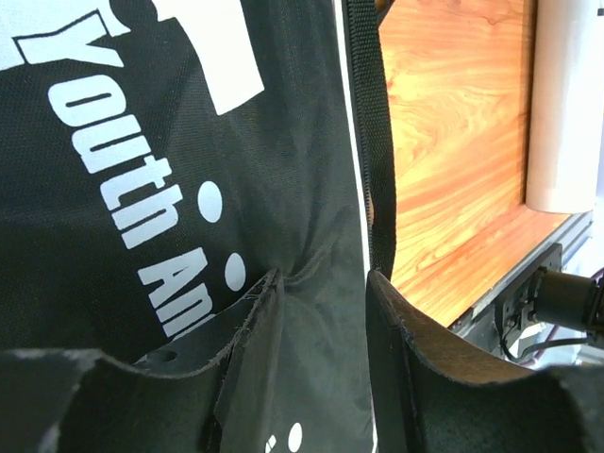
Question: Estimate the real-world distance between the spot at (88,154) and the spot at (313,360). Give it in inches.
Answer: 4.7 in

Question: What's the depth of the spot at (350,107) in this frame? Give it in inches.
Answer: 6.9 in

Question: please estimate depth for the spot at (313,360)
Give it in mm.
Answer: 177 mm

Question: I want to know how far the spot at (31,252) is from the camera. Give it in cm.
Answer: 10.4 cm

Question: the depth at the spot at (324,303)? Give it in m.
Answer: 0.180 m

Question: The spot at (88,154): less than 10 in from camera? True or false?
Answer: true

